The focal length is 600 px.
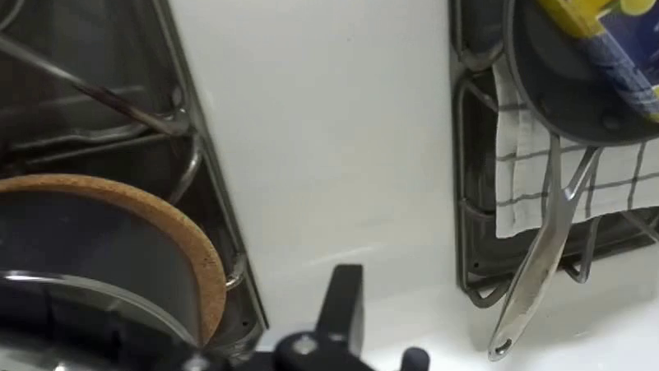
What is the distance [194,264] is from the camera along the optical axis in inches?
15.70

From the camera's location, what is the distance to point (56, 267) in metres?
0.30

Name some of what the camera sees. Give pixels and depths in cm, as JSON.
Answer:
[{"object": "checked cloth", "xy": [630, 181], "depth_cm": 44.8}, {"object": "cork trivet", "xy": [212, 288], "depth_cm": 41.3}]

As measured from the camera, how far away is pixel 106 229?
0.35 m

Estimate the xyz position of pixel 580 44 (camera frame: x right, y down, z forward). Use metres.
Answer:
(0.141, -0.080, 0.331)

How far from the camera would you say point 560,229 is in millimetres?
383

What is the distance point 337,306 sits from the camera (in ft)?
0.42

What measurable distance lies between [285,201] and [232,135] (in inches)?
2.51

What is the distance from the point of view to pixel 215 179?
0.42m

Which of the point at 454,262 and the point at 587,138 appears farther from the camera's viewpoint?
the point at 454,262

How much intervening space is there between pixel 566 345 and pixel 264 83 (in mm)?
416

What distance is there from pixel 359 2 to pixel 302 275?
21.7 cm

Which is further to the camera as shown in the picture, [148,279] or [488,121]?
[488,121]

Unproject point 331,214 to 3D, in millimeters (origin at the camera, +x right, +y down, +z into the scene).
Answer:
(2, 22, 460)

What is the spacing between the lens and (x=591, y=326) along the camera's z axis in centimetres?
59.4

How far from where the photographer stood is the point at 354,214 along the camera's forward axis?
0.46m

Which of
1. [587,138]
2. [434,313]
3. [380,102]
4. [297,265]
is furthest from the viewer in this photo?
[434,313]
